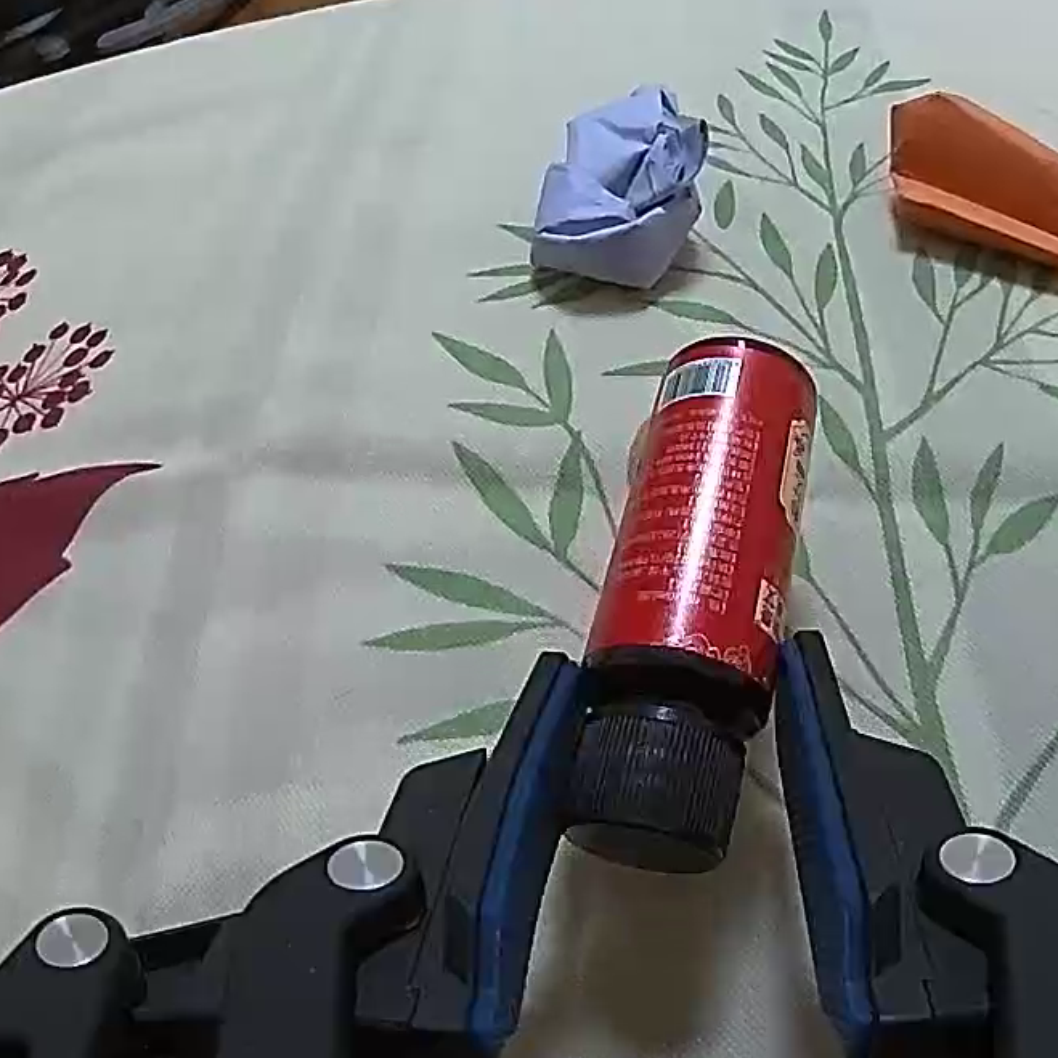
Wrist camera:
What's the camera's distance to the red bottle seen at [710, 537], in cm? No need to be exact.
12
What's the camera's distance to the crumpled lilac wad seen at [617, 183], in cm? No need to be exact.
22
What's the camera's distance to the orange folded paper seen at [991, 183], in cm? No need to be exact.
22
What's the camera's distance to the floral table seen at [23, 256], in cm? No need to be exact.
25
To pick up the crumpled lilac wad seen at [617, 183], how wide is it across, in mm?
36
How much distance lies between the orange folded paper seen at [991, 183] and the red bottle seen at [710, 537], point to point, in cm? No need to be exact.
14
